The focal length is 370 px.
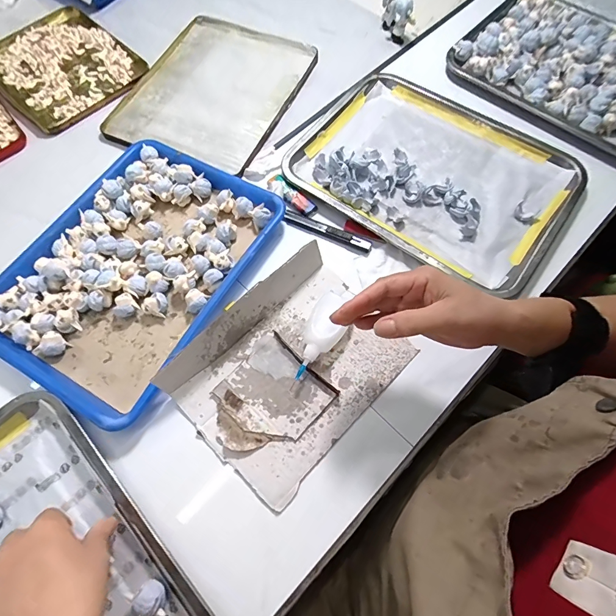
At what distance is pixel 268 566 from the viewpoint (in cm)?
35.0

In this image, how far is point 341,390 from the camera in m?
0.405

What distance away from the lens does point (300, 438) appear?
382 millimetres

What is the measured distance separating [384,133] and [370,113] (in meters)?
0.043

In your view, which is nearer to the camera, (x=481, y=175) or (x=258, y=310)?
(x=258, y=310)

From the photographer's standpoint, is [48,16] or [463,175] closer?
[463,175]

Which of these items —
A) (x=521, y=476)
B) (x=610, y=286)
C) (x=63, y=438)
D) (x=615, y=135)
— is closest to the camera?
(x=521, y=476)

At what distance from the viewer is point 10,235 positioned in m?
0.495

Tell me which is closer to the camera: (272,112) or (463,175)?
(463,175)

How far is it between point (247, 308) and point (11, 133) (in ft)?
1.542

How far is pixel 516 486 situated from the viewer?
269 millimetres

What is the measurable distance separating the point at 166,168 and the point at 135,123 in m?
0.125

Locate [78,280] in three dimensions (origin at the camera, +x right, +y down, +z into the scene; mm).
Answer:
(-269, -32, 433)

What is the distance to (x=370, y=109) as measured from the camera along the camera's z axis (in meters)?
0.549

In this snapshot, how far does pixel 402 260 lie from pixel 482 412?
22.6 centimetres

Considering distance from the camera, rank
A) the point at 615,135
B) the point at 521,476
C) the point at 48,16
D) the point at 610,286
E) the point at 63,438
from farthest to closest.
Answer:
1. the point at 48,16
2. the point at 610,286
3. the point at 615,135
4. the point at 63,438
5. the point at 521,476

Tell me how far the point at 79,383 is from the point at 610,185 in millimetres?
673

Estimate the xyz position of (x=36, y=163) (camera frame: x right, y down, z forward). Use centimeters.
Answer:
(-38.9, -20.8, 53.2)

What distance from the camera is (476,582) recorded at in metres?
0.236

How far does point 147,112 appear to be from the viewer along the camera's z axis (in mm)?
565

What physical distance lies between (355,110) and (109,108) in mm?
365

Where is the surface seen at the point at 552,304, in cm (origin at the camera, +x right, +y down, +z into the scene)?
(21.5, -0.3, 32.9)

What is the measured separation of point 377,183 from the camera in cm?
49.4
